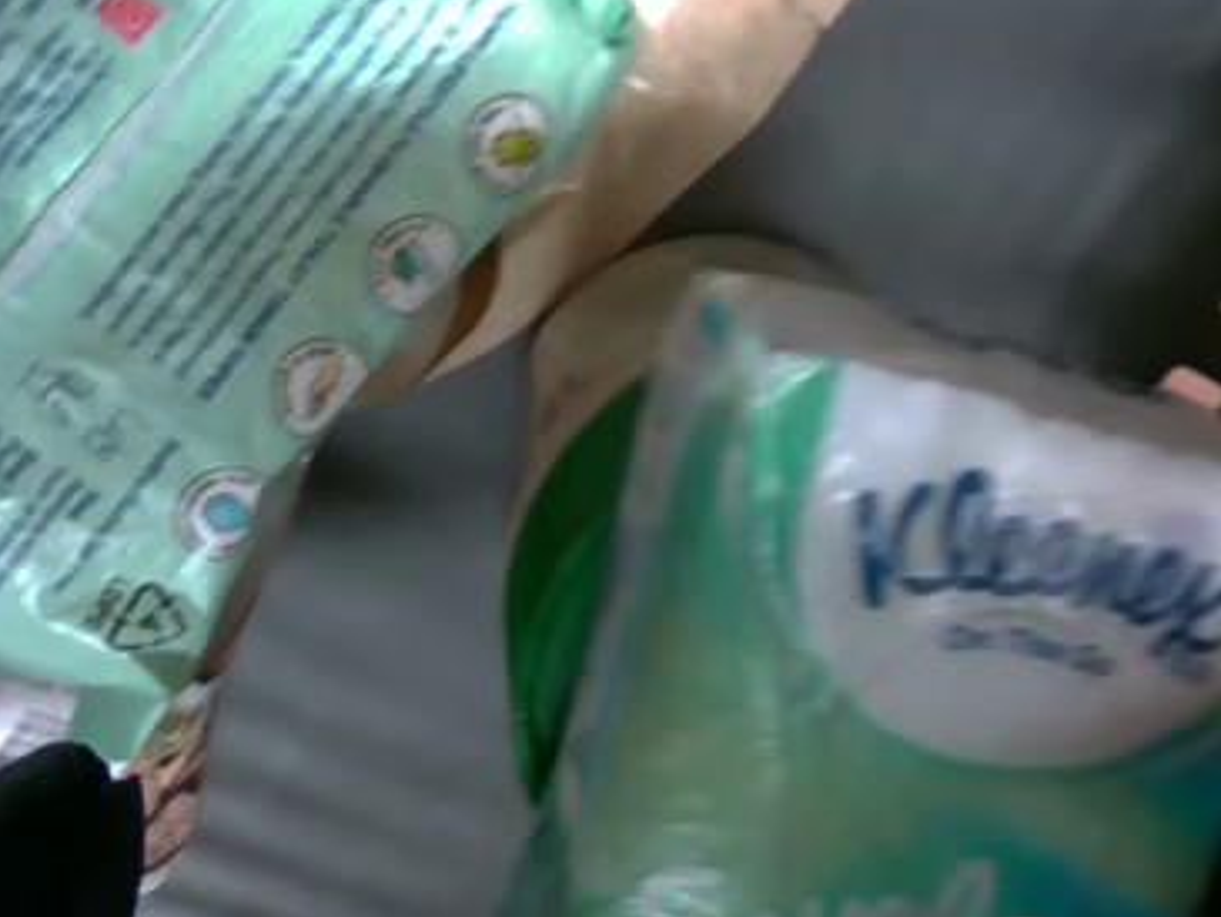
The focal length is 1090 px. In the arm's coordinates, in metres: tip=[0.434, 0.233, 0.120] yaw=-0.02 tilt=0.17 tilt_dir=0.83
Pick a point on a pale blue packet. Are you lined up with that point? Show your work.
Pale blue packet: pixel (215, 65)
Going straight down, the gripper lands at: (628, 809)
Gap right in the picture ≈ -0.044 m
Gap up in the picture ≈ 0.061 m
Picture right, in the arm's axes = (cos(yaw), sin(yaw)) = (cos(-0.02), sin(-0.02)) = (1.000, -0.020)
Picture up, in the arm's axes = (-sin(yaw), cos(yaw)) = (0.020, 1.000)
Move = gap right * picture right + gap up * picture up = -0.044 * (1.000, -0.020) + 0.061 * (0.020, 1.000) = (-0.043, 0.062) m
Goal = tip + move = (0.434, 0.233) + (-0.043, 0.062) = (0.391, 0.295) m
Length of the move = sqrt((-0.043)^2 + 0.062^2) = 0.075 m
Lined up (within 0.02 m)? 0.075 >= 0.02, so no
